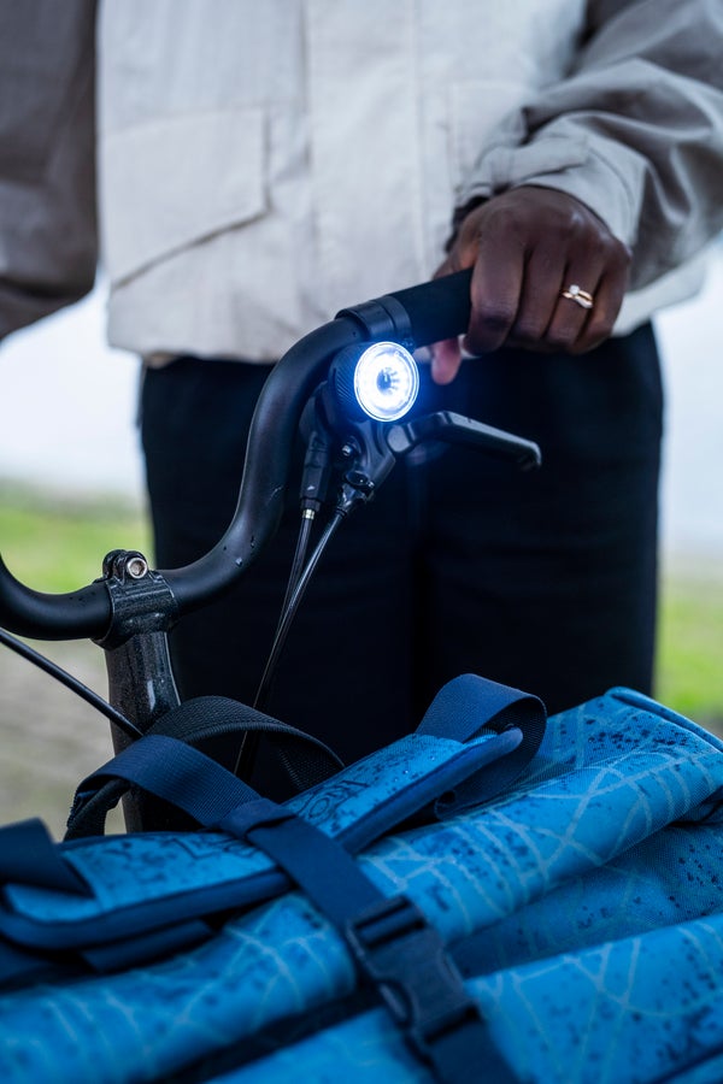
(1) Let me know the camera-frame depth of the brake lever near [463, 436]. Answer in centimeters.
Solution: About 99.7 centimeters from the camera.
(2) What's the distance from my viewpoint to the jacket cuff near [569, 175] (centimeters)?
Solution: Estimated at 114.0 centimeters.
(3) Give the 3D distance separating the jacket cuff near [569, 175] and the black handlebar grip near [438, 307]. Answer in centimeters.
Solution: Roughly 19.4 centimeters in a straight line.
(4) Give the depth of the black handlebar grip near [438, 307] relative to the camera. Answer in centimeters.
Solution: It's about 101.2 centimeters away.
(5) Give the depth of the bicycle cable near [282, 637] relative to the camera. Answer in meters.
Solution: I'd estimate 0.948 meters.
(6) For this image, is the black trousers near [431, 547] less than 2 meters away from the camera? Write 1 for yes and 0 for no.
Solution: 1
